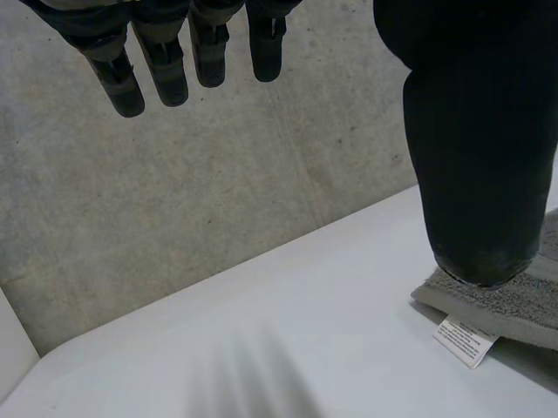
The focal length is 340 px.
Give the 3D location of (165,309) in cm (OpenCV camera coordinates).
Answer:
(-19.7, 16.8, 58.7)

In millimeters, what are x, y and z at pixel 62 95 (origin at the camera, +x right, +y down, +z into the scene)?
(-369, -198, 575)

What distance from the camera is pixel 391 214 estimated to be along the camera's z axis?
63.8cm

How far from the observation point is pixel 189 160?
0.637m

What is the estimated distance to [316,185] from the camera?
70.5 centimetres

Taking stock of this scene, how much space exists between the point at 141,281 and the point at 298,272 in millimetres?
301

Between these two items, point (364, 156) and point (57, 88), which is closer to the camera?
point (57, 88)

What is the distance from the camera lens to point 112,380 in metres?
0.431

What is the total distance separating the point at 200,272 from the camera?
25.89 inches

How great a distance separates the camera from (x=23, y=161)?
1.863 ft

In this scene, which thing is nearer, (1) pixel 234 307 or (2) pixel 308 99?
(1) pixel 234 307

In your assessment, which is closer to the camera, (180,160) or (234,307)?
(234,307)

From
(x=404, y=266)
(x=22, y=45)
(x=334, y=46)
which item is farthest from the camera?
(x=334, y=46)

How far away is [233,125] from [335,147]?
0.701 ft

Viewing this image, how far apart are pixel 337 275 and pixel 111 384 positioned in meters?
0.325

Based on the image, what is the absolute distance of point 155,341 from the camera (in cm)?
49.0

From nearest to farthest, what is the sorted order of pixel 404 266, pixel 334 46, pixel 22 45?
1. pixel 404 266
2. pixel 22 45
3. pixel 334 46

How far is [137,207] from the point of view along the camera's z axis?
0.620 m

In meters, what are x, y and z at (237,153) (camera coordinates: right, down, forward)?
(-0.081, -0.112, 0.659)

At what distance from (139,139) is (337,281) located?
16.73 inches

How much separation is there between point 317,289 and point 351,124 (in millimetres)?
391

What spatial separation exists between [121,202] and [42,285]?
195mm

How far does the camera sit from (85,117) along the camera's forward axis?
586mm
